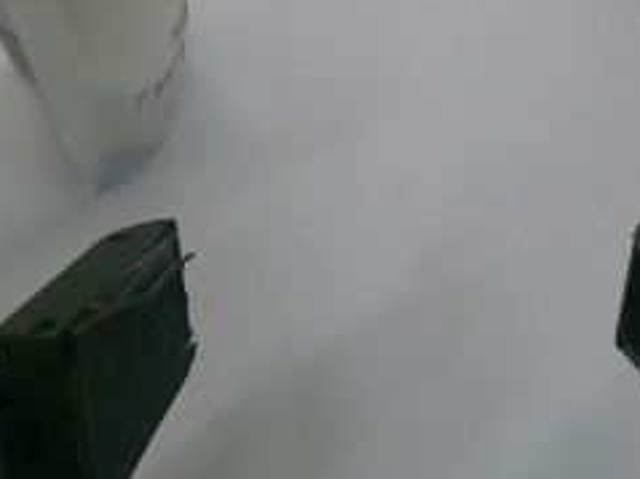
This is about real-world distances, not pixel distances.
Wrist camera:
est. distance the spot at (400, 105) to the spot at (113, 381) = 0.149 m
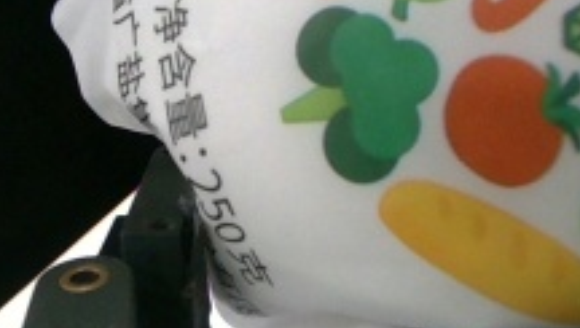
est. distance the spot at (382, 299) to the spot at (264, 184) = 0.020 m
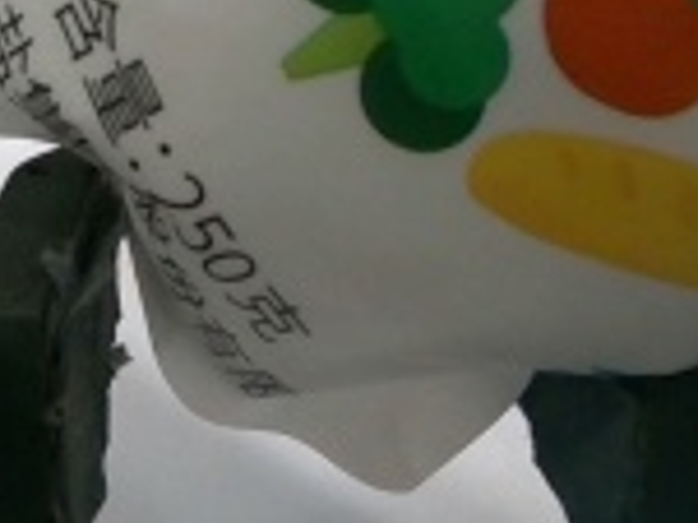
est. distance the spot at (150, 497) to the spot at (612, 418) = 0.093 m
